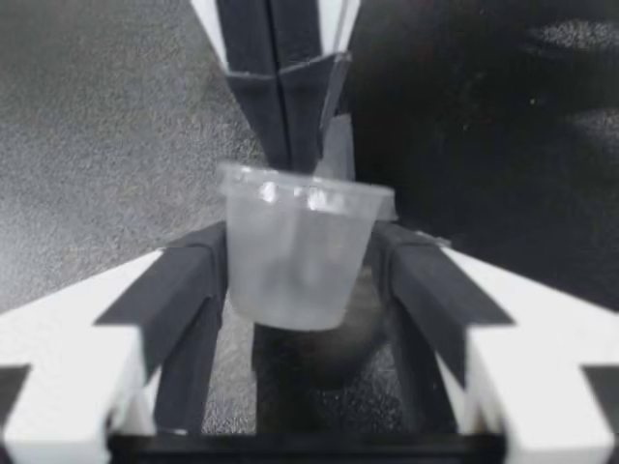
Estimate the camera's range to pixel (517, 61).
16 cm.
Estimate the camera's range to pixel (44, 378).
6 cm.
Estimate the camera's range to pixel (497, 141).
15 cm.
Estimate the camera's range to pixel (190, 199).
18 cm.
Estimate the camera's range to pixel (246, 37).
11 cm.
Estimate the camera's range to pixel (435, 100).
16 cm.
